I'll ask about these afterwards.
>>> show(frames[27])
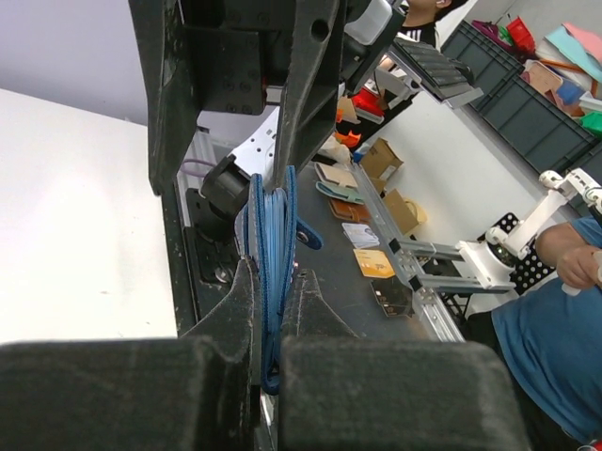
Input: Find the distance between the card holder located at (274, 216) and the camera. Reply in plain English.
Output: The card holder located at (274, 216) appears at a camera distance of 129 mm.
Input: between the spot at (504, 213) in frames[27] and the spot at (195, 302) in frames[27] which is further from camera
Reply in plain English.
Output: In terms of distance to the camera, between the spot at (504, 213) in frames[27] and the spot at (195, 302) in frames[27] the larger belongs to the spot at (504, 213) in frames[27].
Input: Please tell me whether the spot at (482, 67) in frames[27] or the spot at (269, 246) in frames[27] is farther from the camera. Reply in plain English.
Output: As for the spot at (482, 67) in frames[27] and the spot at (269, 246) in frames[27], the farther away is the spot at (482, 67) in frames[27].
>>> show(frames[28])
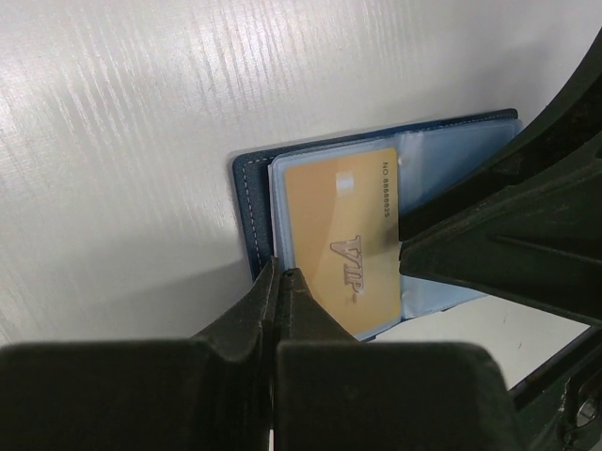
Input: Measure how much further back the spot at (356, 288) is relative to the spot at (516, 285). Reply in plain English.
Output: Depth-wise, the spot at (356, 288) exceeds the spot at (516, 285) by 26 mm.
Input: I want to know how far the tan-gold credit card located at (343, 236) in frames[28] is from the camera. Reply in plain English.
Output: The tan-gold credit card located at (343, 236) in frames[28] appears at a camera distance of 159 mm.
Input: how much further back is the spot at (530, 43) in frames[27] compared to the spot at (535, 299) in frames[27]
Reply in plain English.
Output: The depth of the spot at (530, 43) in frames[27] exceeds that of the spot at (535, 299) in frames[27] by 1291 mm.
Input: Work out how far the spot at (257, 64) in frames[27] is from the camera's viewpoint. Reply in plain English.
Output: From where the picture was taken, the spot at (257, 64) in frames[27] is about 201 mm away.
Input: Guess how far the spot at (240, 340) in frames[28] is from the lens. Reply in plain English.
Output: Seen from the camera, the spot at (240, 340) in frames[28] lies at a depth of 76 mm.
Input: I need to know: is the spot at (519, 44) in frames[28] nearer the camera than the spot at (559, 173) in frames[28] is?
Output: No.
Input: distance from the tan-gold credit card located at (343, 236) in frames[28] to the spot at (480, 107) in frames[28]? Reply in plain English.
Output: The tan-gold credit card located at (343, 236) in frames[28] and the spot at (480, 107) in frames[28] sit about 106 mm from each other.
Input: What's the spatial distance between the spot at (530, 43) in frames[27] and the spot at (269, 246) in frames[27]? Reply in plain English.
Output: distance from the spot at (530, 43) in frames[27] to the spot at (269, 246) in frames[27] is roughly 2814 mm
